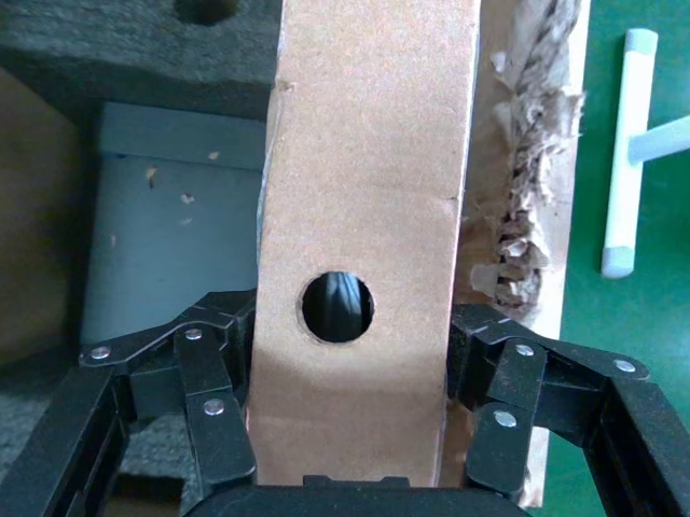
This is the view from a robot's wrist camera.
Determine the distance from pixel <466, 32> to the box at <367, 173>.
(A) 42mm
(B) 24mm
A

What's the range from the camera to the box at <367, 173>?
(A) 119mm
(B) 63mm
A

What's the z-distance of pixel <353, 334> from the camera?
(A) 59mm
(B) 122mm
B

